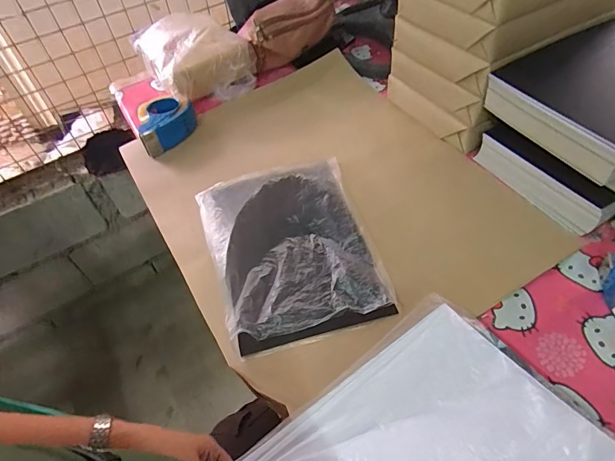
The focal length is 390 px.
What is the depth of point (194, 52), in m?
0.950
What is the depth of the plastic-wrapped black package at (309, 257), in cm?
69.1
